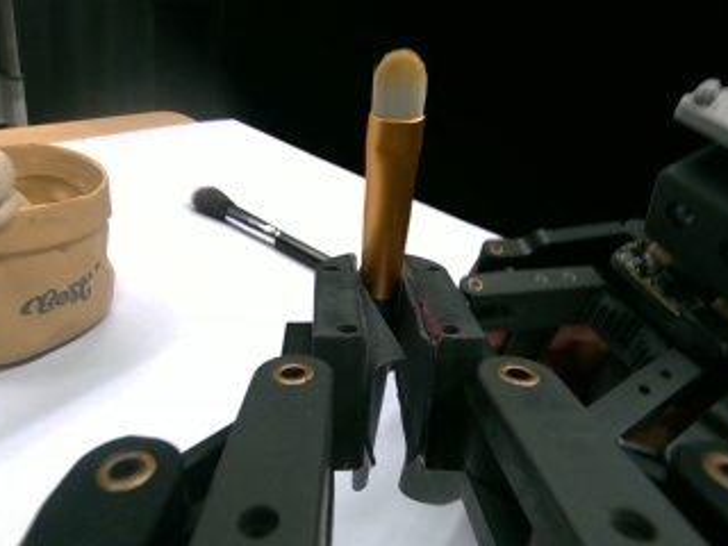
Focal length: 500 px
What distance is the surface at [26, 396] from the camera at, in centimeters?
20.0 cm
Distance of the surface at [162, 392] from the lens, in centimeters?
22.2 cm
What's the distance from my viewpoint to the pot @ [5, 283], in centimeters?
18.7 cm
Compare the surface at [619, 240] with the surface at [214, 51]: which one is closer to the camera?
the surface at [619, 240]
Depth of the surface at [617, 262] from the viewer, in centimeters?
16.8 cm
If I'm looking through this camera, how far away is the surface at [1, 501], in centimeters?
16.4 cm
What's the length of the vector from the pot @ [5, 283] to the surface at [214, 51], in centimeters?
115.5 cm
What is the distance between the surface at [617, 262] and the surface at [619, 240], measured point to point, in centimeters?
1.8 cm
